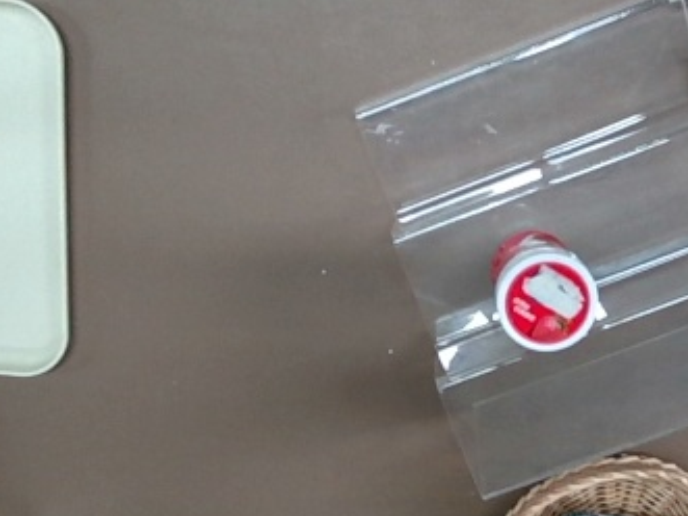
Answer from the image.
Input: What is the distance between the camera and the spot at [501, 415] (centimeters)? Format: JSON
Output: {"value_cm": 49}
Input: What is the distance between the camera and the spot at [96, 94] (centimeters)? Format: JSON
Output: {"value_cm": 59}
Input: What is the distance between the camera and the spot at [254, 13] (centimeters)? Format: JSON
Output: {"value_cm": 56}
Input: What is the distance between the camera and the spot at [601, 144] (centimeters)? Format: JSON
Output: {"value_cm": 54}
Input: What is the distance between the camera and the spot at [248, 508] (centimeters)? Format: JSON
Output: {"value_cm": 63}
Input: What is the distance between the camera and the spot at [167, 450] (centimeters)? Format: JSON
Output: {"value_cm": 63}
